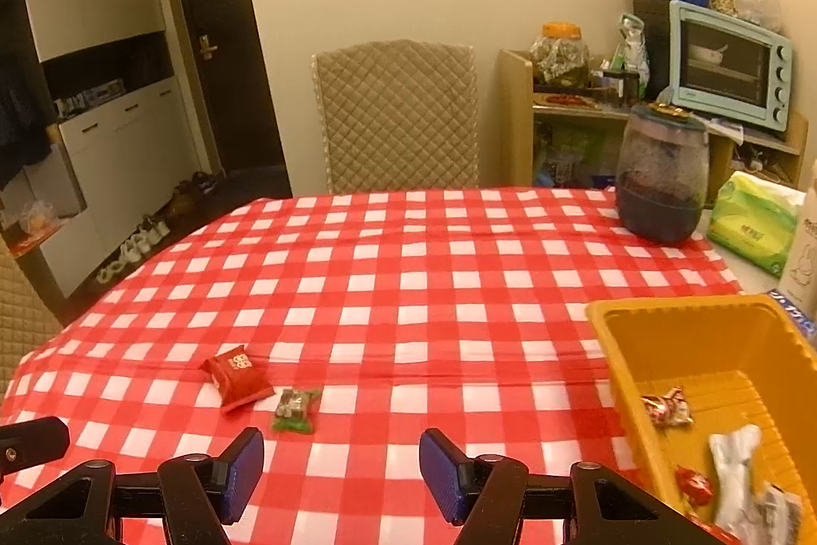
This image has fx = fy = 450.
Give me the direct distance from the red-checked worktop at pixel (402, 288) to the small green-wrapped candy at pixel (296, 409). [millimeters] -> 186 mm
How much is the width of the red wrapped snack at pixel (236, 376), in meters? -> Best guess: 0.043 m.
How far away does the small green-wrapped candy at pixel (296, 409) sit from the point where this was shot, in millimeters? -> The camera is 327 mm from the small green-wrapped candy at pixel (296, 409).
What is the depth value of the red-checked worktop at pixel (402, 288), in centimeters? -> I'd estimate 45.1 cm.
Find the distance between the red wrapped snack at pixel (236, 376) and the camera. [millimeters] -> It's about 354 mm away.
